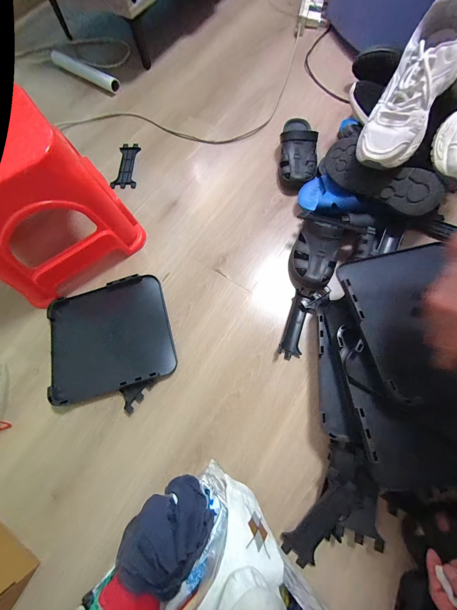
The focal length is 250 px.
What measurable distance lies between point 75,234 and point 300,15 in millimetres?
1021

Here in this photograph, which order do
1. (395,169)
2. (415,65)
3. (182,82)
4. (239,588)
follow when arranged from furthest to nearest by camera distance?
(182,82) → (395,169) → (415,65) → (239,588)

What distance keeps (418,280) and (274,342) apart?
293 mm

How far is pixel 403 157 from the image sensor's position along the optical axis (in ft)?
1.580

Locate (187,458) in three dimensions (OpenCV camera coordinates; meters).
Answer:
(-0.077, 0.289, 0.471)

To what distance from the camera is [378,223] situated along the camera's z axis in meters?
0.622

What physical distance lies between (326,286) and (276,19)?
999 mm

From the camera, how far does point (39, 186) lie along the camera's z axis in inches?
16.80

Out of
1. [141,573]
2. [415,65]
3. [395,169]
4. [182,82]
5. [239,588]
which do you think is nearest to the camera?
[239,588]

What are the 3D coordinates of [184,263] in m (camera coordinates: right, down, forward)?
(-0.107, -0.101, 0.607)

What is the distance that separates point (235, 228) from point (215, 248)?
0.243ft

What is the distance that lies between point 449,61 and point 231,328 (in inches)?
23.57

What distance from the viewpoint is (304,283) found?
561 mm

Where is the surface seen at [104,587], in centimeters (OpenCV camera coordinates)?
(-16.1, 36.7, 32.5)

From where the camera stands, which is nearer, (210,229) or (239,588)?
(239,588)

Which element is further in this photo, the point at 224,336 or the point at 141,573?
the point at 224,336

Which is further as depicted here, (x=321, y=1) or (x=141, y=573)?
(x=321, y=1)

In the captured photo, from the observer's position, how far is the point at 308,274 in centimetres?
55.4

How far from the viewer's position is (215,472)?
0.421 meters

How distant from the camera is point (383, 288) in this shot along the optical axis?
474mm

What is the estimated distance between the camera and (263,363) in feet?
1.731

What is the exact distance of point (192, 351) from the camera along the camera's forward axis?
0.545 meters

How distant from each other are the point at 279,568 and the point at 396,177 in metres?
0.698
